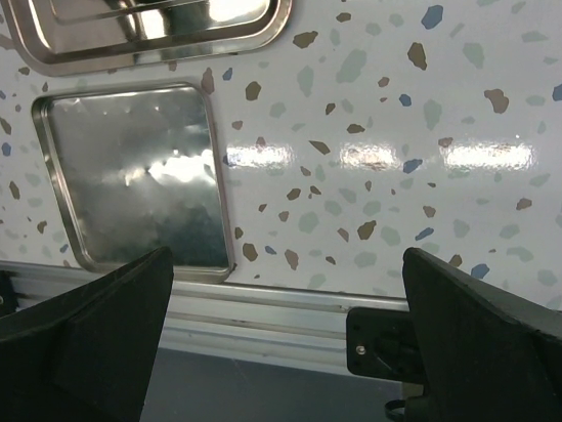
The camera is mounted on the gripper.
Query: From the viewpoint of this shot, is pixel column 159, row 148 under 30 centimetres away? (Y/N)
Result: N.
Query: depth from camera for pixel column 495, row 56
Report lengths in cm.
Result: Approximately 26.4 centimetres.
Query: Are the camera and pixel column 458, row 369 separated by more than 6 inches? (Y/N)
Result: N.
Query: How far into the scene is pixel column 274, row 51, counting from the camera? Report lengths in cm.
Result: Approximately 30.6 centimetres.
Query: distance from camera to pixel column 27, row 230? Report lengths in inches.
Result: Approximately 18.0 inches.
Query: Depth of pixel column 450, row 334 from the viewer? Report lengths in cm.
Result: Approximately 10.4 centimetres.
